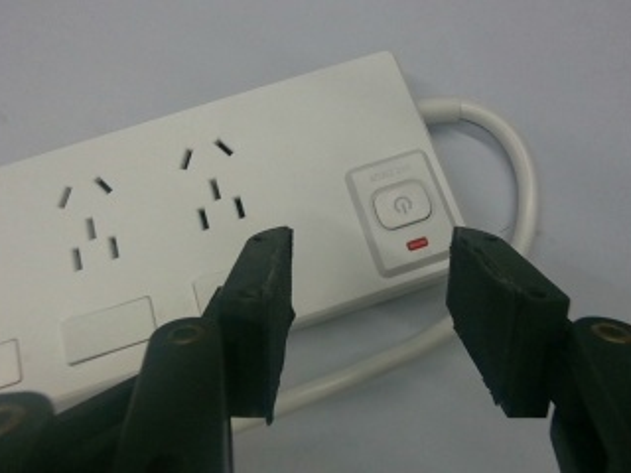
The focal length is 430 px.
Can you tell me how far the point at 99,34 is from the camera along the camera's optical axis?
195mm

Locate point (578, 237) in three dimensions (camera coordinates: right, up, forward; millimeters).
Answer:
(98, 0, 155)

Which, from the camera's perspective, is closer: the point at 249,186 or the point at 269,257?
the point at 269,257

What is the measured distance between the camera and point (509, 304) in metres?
0.072

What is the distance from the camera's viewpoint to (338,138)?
0.148 metres

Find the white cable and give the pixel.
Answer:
(525, 180)

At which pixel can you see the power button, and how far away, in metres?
(399, 207), 0.137 metres

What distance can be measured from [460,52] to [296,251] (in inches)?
4.48

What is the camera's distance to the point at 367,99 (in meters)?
0.151

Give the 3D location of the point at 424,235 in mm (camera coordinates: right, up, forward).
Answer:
(35, 0, 135)

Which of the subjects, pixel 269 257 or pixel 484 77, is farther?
pixel 484 77

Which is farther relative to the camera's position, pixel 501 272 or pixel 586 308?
pixel 586 308

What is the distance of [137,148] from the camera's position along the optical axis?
0.503ft

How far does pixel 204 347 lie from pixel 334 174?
0.293 ft

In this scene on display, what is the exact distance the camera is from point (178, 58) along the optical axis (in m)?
0.189

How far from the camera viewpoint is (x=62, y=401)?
13.5cm

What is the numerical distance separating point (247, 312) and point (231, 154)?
90mm

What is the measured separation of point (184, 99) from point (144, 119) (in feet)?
0.060

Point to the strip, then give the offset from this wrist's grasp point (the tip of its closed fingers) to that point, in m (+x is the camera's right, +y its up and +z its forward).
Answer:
[160, 198], offset (-0.066, 0.019, 0.036)

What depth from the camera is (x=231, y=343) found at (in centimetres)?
7.3
